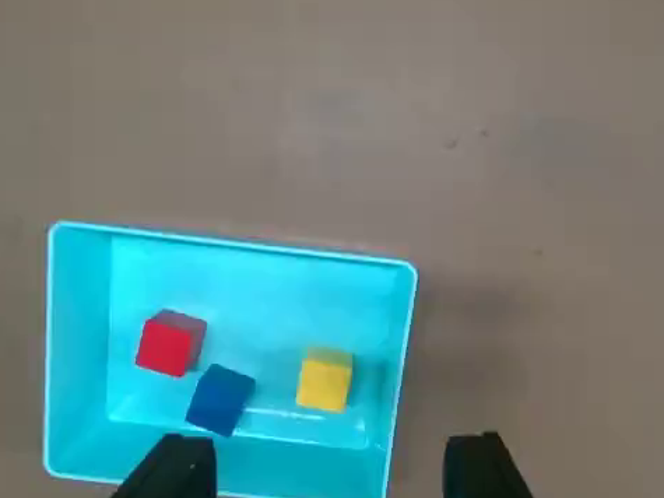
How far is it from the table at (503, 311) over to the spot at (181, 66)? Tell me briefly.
About 0.412 metres apart.
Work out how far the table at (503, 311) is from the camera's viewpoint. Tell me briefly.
Roughly 0.564 metres.
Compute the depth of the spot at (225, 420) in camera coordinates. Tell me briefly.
Maybe 0.541 metres.
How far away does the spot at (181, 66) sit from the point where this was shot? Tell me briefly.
The depth is 0.550 metres.
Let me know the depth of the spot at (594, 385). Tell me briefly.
Somewhere near 0.569 metres.
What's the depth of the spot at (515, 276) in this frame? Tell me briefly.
0.559 metres or so.
